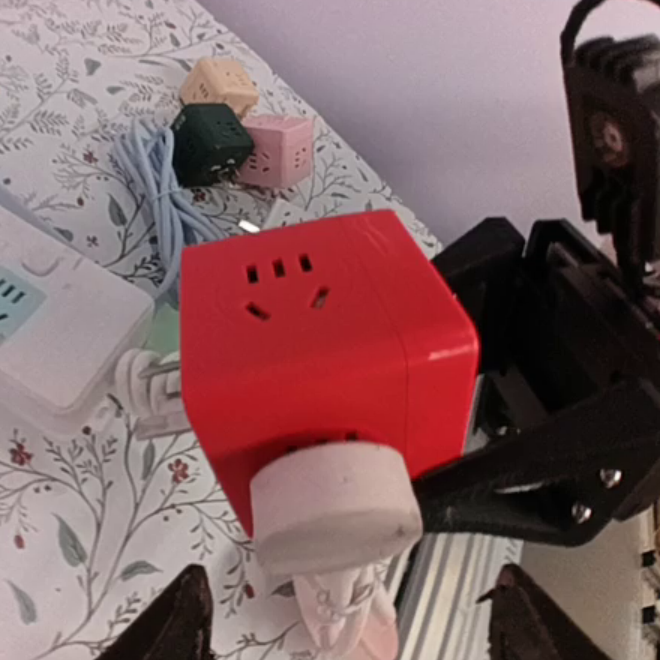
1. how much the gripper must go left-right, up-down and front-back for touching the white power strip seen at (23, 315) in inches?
left by 5.4; up by 0.6; forward by 4.2
